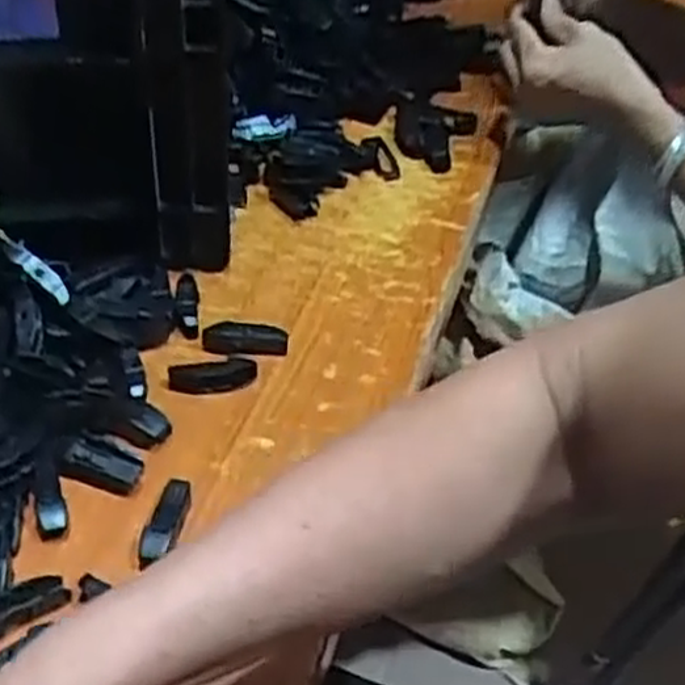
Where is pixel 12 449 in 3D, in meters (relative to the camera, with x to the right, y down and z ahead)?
(-0.178, 0.057, 0.505)

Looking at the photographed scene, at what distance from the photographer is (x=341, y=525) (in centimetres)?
33.6

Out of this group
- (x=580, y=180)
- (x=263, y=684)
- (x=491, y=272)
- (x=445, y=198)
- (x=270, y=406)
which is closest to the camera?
(x=263, y=684)

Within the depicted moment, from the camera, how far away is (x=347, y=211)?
2.402 feet

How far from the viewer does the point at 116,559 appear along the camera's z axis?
47.2 centimetres

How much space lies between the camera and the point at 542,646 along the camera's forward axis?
1.101 m

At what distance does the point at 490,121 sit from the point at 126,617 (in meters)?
0.627

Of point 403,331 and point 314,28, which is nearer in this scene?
point 403,331

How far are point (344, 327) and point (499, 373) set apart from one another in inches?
10.76

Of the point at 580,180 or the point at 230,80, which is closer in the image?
the point at 230,80

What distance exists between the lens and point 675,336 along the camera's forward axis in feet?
1.138

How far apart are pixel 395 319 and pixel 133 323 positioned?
0.167m

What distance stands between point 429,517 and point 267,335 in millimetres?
278

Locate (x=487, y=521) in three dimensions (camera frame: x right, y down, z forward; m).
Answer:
(0.051, 0.064, 0.344)

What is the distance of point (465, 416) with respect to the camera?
0.352 meters

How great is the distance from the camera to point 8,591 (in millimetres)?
440

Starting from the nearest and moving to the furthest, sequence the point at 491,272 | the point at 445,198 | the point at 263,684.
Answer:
the point at 263,684 → the point at 445,198 → the point at 491,272

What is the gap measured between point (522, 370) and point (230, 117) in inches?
18.56

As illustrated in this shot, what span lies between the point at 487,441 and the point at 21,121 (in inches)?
14.72

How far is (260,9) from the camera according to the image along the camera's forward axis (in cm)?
80.9

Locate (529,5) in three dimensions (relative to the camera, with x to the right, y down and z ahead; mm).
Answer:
(135, -245, 773)

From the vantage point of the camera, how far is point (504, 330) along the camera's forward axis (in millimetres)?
785

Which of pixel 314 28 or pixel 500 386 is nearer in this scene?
pixel 500 386
